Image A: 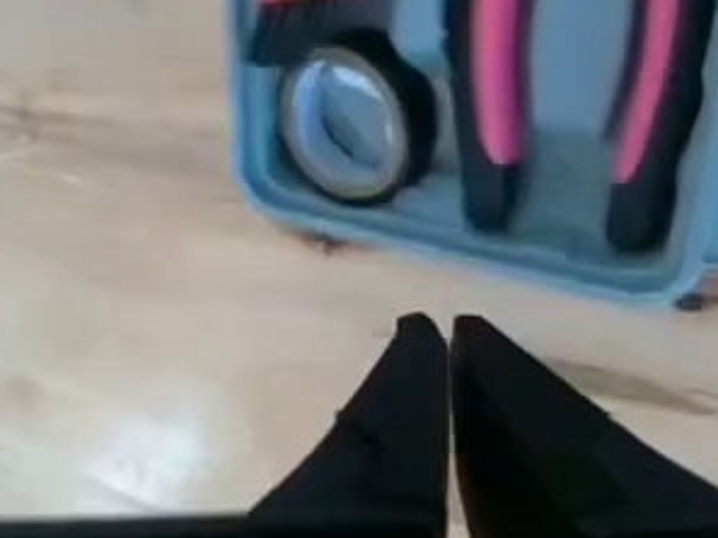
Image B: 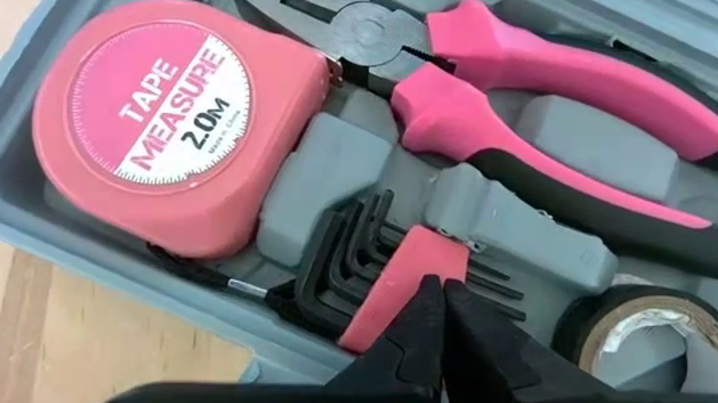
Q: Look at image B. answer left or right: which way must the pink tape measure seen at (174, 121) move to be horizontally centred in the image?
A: right
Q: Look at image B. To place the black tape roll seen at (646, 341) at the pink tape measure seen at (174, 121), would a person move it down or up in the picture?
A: up
